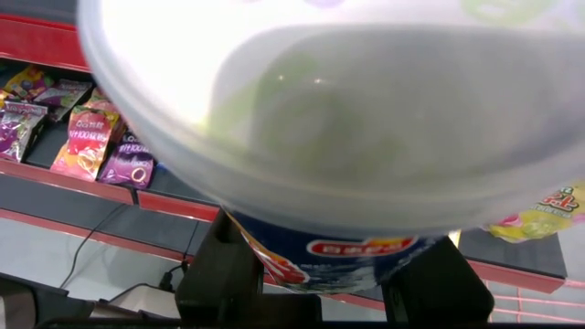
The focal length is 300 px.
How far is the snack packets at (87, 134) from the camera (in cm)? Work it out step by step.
Real size ~ 16.0 cm
Opposite edges: (72, 175), (97, 109)
Apparent size = sqrt((97 - 72)**2 + (175 - 109)**2) = 71 px
Distance = focal length * real size / apparent size = 300 * 16.0 / 71 = 67.6 cm
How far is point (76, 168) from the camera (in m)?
0.67
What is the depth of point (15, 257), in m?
1.05
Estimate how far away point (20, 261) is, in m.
1.04
